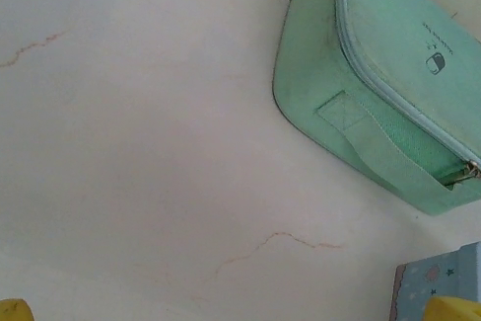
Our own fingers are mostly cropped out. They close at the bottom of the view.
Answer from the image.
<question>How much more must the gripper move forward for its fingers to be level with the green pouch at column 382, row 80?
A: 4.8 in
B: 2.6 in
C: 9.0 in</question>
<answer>C</answer>
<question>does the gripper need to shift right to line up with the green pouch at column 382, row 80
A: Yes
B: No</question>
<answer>A</answer>
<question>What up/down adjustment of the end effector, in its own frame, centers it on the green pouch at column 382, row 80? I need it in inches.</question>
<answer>up 0.3 in</answer>
